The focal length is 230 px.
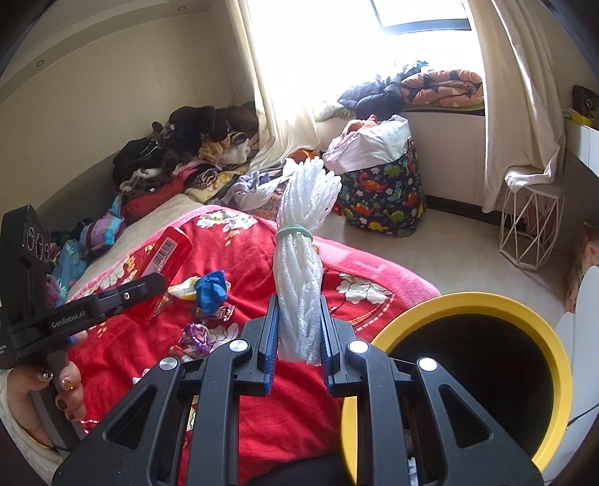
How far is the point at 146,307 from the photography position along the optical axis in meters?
0.154

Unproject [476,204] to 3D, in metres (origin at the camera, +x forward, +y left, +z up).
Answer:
(1.048, -1.061, 0.247)

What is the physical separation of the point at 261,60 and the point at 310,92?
0.504 metres

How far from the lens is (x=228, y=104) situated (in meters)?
2.176

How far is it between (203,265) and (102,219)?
1.198 metres

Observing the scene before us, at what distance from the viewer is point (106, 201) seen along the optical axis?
1452mm

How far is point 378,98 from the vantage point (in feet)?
3.632

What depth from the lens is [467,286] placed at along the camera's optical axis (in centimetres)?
78.9

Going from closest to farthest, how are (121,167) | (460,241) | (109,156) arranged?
(460,241)
(121,167)
(109,156)

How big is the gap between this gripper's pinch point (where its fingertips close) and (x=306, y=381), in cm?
14.1

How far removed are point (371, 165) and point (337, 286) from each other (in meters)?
0.851

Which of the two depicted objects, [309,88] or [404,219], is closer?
[404,219]

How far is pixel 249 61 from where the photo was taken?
4.489 feet

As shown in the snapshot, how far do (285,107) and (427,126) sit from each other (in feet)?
3.421

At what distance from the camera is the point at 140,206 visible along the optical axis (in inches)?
50.29

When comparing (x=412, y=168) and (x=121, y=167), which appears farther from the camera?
(x=121, y=167)

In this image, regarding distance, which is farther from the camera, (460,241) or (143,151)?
(143,151)

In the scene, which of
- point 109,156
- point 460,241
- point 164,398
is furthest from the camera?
point 109,156

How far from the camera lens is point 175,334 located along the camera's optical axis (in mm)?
302

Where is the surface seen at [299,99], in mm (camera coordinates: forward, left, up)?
(1464, -9, 1092)

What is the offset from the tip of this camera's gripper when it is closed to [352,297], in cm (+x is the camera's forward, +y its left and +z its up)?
(17.1, -7.2, -3.3)

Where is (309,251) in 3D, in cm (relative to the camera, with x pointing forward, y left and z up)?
(12.0, -0.6, -0.3)

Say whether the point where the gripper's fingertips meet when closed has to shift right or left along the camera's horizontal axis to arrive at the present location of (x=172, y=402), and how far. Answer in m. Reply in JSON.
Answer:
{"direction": "left", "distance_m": 0.038}

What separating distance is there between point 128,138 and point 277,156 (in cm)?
160.4

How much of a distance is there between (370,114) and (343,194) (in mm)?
545

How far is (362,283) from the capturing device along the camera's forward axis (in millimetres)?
314

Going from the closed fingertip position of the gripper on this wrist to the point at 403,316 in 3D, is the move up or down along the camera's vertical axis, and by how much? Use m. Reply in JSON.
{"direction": "down", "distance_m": 0.042}
